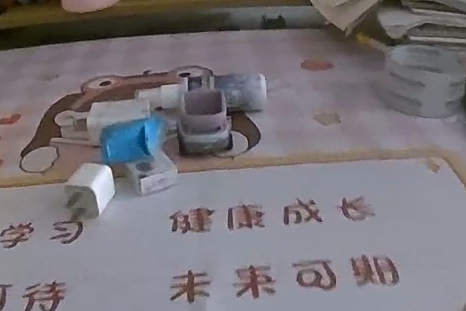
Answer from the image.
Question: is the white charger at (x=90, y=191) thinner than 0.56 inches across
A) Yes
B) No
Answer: B)

